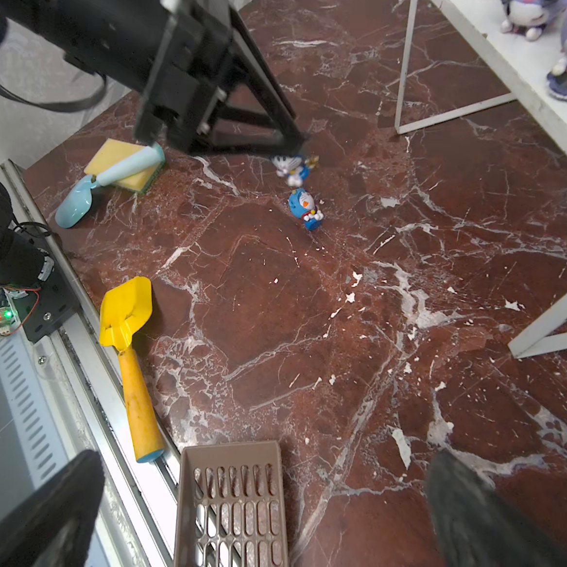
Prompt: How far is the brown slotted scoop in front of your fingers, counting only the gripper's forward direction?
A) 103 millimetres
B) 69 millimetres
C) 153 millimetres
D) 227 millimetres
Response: A

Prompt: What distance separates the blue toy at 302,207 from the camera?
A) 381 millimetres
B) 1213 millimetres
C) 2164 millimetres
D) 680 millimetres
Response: A

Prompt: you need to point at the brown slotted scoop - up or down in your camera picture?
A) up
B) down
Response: B

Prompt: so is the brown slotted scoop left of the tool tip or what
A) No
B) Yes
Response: B

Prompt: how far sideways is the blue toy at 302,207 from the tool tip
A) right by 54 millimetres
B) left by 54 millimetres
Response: A

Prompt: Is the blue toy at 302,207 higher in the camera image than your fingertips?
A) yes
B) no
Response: A

